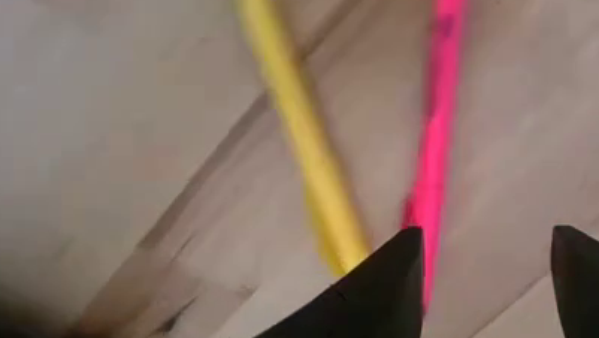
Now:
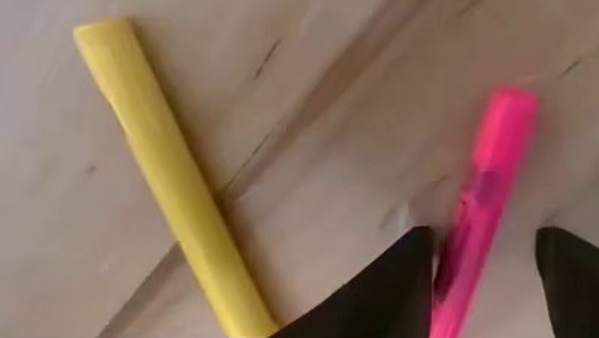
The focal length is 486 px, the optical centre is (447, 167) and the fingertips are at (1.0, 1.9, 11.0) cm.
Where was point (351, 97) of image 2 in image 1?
out of view
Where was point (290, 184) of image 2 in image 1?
[343, 47]
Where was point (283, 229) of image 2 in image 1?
[337, 81]
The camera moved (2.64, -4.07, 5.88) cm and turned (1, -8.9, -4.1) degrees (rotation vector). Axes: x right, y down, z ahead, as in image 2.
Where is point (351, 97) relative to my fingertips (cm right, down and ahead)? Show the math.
In image 1: out of view, so can't triangulate
Estimated depth ≈ 9.2 cm
Right of the camera = (x − centre x) × depth ÷ focal length = (351 − 447) × 9.2 ÷ 486 = -1.8 cm
Down from the camera = (y − centre y) × depth ÷ focal length = (97 − 167) × 9.2 ÷ 486 = -1.3 cm
From the fingertips = (right, down, depth) − fingertips = (-1.8, -1.3, 9.2) − (1.0, 1.9, 11.0) = (-2.8, -3.2, -1.8) cm
Is that point where the fingertips would close? no
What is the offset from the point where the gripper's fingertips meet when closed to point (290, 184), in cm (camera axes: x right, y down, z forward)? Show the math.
In image 1: (343, 47)
Lens distortion: small
Corrected for the turn = (343, 47) rotated by (-1, 8.9, 4.1) degrees = (428, 54)
Shift in x = 428 − 290 = 138 px
Pixels from centre = 428 − 447 = -19 px
Depth = (focal length × move right − pixels from centre × move ahead) ÷ shift = (486 × 2.64 − (-19) × 5.88) ÷ 138 = (1283.04 − (-111.72)) ÷ 138 = 1394.76 ÷ 138 = 10.1 cm
Right of the camera = (x − centre x) × depth ÷ focal length = (290 − 447) × 10.1 ÷ 486 = -3.3 cm
Down from the camera = (y − centre y) × depth ÷ focal length = (184 − 167) × 10.1 ÷ 486 = 0.4 cm
From the fingertips = (right, down, depth) − fingertips = (-3.3, 0.4, 10.1) − (1.0, 1.9, 11.0) = (-4.3, -1.5, -0.9) cm
Is that point where the fingertips would close? maybe
